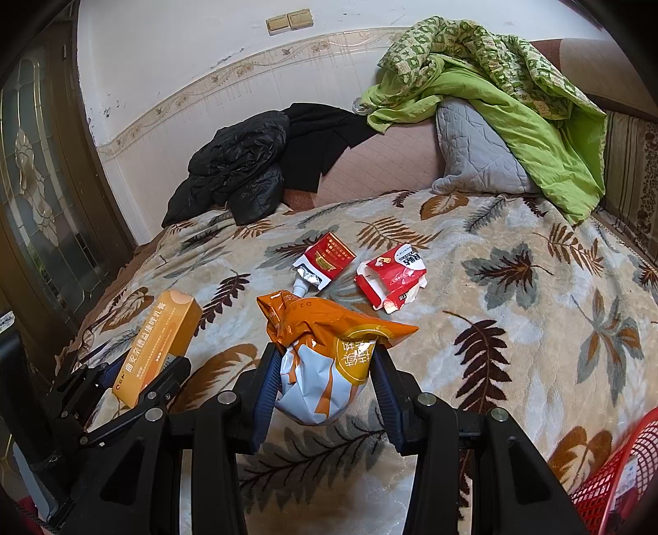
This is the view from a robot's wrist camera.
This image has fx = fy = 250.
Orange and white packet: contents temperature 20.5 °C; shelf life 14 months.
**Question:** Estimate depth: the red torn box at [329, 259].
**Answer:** 365 millimetres

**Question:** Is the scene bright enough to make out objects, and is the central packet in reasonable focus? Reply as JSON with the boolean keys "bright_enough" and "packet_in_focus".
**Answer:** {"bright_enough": true, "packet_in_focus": true}

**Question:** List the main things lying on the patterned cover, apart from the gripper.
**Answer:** Orange and white packet, orange box, two red and white packages, dark clothing, grey cushion, green bedding

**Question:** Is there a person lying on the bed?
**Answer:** No, nobody is there.

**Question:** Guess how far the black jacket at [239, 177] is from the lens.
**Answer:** 633 millimetres

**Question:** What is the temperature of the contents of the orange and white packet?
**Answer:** The contents of the packet are at 20.5 °C.

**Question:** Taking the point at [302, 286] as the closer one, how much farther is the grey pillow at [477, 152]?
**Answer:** 104 millimetres

